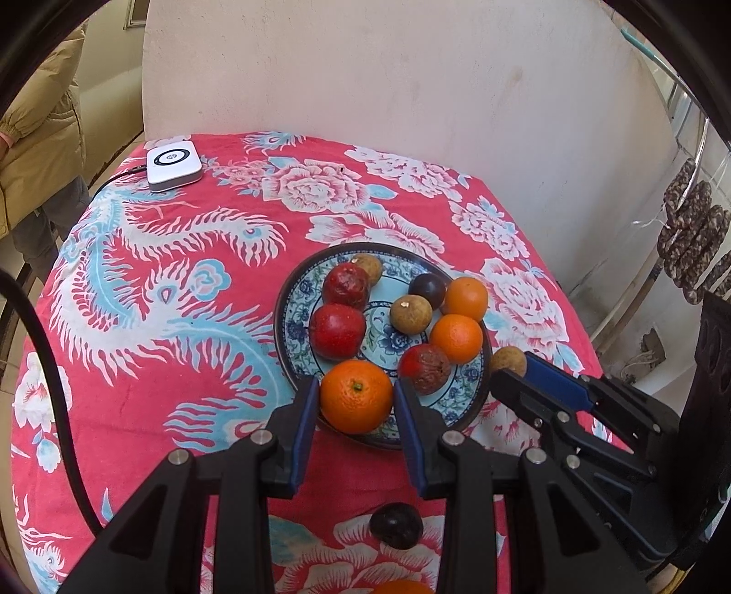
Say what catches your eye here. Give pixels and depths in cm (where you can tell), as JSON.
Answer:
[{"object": "orange", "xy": [357, 396], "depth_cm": 11.2}, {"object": "blue-patterned plate", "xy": [293, 315], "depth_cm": 16.5}, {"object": "stained whitish wall", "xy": [388, 69]}, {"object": "dark fruit", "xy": [395, 525], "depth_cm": 10.2}]

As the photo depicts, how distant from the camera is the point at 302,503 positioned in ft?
0.38

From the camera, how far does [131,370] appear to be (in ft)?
0.41

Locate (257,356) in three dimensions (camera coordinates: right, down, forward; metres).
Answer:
(-0.055, 0.025, 0.153)

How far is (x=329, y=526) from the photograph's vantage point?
11.0 centimetres

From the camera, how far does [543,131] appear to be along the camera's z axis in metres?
0.34

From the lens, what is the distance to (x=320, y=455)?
0.13 metres

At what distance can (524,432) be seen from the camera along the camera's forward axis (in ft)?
0.55

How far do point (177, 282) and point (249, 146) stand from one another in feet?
0.73

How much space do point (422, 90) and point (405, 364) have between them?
37.3 centimetres

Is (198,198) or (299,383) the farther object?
(198,198)

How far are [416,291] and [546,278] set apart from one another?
0.801ft

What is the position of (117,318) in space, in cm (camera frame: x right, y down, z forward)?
(-15.4, 0.4, 13.5)

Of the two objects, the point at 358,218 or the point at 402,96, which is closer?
the point at 358,218

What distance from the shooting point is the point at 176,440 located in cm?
11.3

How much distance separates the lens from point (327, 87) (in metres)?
0.27

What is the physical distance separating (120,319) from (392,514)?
0.20m
